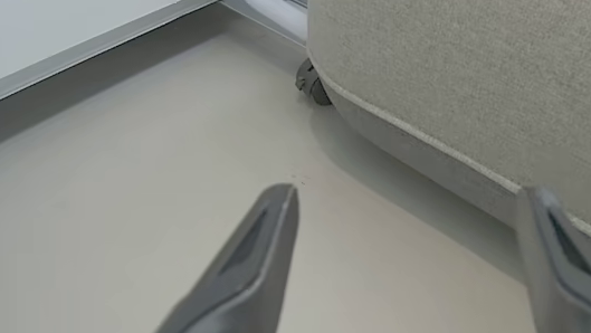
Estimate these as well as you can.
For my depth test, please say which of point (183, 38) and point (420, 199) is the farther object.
point (183, 38)
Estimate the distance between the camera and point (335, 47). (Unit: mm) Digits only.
475
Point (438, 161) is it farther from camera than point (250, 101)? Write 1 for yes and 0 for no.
0
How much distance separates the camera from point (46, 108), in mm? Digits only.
654
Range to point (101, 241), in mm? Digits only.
528
